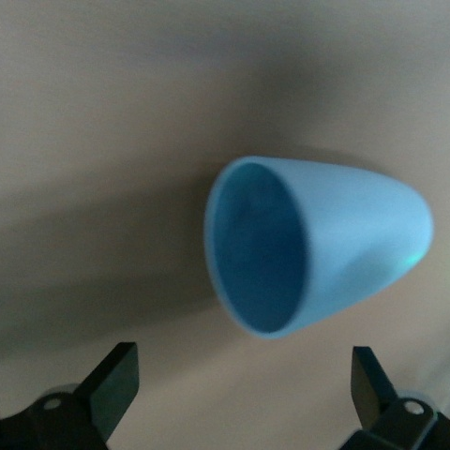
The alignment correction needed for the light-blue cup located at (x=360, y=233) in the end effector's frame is 5.0 cm to the right and 6.1 cm up.
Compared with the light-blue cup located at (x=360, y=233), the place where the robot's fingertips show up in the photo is lower.
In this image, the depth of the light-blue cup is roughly 15.6 cm.
